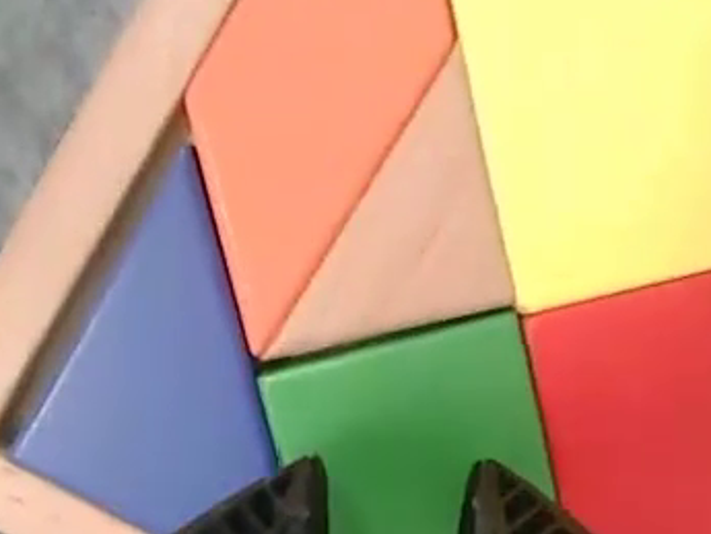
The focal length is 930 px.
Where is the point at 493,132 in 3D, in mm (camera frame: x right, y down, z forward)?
(18, -17, 123)

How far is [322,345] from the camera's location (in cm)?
12.6

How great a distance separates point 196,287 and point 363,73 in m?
0.036

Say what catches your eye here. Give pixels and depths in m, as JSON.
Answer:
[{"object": "dark blue triangle", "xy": [141, 386], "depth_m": 0.128}, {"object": "green square", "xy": [398, 438], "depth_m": 0.127}, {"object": "tan triangle", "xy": [409, 252], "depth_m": 0.124}, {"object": "square wooden tray", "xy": [132, 106], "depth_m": 0.123}, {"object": "yellow triangle", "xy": [646, 97], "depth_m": 0.122}, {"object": "orange parallelogram", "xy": [326, 79], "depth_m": 0.122}]

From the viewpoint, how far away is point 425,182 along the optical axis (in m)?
0.123

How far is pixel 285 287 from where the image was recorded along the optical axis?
12.5 centimetres

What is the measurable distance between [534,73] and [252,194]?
1.56 inches

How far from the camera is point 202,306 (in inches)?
4.98

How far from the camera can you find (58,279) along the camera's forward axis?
0.125m

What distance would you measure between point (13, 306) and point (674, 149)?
0.090m

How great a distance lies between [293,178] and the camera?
12.3 cm

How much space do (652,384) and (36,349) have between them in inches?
3.31

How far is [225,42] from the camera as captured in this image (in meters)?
0.121

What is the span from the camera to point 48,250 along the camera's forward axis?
0.411ft

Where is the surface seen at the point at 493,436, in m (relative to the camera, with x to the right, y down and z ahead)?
(0.019, 0.023, 0.127)
